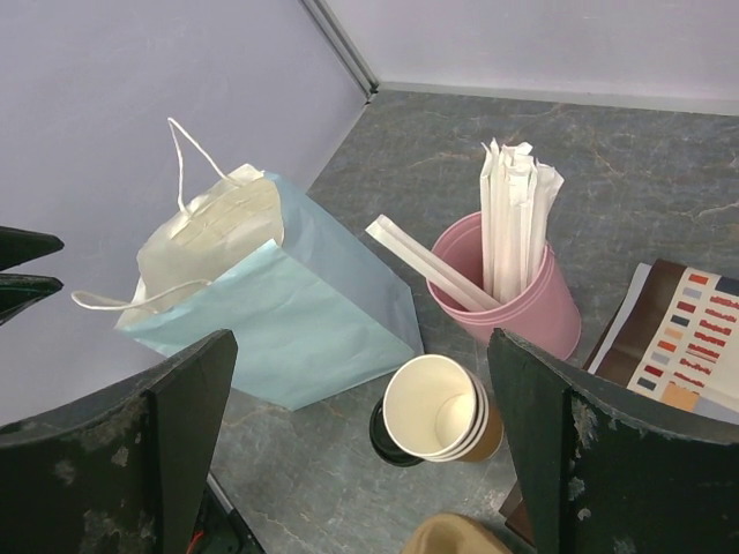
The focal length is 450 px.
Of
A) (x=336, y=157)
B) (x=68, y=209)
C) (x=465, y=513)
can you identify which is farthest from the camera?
(x=336, y=157)

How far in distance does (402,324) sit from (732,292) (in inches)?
12.47

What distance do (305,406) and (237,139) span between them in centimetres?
48.5

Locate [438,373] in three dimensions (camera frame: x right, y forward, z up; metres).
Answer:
(0.068, 0.432, -0.091)

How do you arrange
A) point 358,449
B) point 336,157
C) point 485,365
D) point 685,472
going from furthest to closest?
point 336,157 > point 358,449 > point 485,365 > point 685,472

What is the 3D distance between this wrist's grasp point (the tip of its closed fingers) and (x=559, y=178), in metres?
0.238

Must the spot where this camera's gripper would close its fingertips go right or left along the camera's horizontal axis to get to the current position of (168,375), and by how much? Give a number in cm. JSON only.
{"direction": "left", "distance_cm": 4.4}

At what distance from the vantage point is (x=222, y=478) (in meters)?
0.630

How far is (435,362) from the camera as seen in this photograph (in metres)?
0.416

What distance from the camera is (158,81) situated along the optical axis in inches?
27.00

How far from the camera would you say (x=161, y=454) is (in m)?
0.096

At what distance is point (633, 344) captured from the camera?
0.433 meters

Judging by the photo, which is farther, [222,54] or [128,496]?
[222,54]

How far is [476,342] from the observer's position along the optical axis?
20.64 inches

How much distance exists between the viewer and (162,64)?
0.681 m

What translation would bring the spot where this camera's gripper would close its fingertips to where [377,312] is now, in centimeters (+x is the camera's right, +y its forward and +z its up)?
(1.2, 33.1, -1.6)

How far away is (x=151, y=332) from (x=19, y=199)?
14.72 inches

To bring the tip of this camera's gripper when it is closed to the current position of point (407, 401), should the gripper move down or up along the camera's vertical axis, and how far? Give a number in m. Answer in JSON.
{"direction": "down", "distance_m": 0.098}

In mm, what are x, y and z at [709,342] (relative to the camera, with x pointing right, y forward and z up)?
(308, 402, -58)

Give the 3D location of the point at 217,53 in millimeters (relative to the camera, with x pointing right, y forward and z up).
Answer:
(-244, 729, 365)

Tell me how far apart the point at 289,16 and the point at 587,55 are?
501 millimetres

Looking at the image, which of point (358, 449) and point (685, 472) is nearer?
point (685, 472)

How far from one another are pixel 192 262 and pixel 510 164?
14.78 inches

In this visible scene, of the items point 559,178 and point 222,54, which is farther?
point 222,54

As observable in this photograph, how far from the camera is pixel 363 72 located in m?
0.899

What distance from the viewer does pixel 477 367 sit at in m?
0.509

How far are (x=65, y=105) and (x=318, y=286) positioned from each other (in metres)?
0.496
